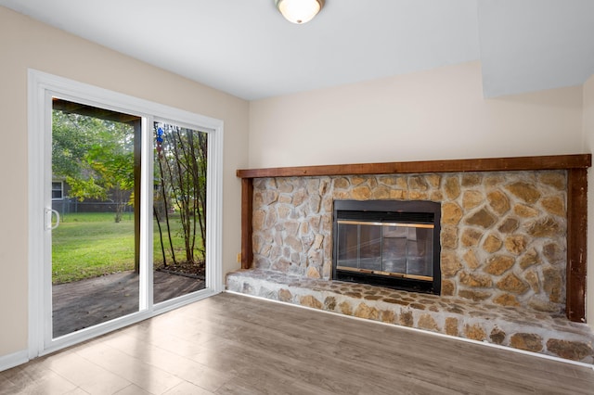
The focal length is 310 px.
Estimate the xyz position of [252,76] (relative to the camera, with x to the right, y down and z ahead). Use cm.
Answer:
(-46, -126, 320)

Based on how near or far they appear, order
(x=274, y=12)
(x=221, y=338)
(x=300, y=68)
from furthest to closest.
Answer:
(x=300, y=68)
(x=221, y=338)
(x=274, y=12)

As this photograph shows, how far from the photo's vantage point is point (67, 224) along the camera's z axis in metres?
2.42

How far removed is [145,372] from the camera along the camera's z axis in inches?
78.9

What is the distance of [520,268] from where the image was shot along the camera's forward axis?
102 inches

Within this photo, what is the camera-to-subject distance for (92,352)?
7.38 ft

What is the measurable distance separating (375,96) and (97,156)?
8.78 ft

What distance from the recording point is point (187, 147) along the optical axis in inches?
135

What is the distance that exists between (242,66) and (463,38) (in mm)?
1892

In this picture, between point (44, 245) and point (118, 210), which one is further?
point (118, 210)

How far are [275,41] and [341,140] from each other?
1320 mm

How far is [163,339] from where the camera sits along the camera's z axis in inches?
96.7

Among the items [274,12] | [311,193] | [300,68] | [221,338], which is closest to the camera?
[274,12]

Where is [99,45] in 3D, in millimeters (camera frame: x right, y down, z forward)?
(-1610, -1239, 2514)

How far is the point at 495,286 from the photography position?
2.67m

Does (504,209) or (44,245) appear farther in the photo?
(504,209)

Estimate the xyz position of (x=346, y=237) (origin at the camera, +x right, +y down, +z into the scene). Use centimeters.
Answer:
(55, 45, 341)

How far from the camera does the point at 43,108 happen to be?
2.21 m

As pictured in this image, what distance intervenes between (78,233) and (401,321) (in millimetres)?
2797

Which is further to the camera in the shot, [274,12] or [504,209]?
[504,209]

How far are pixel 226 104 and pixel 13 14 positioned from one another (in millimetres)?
1977

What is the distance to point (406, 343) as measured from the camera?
2.41m

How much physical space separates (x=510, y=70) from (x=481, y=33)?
60cm
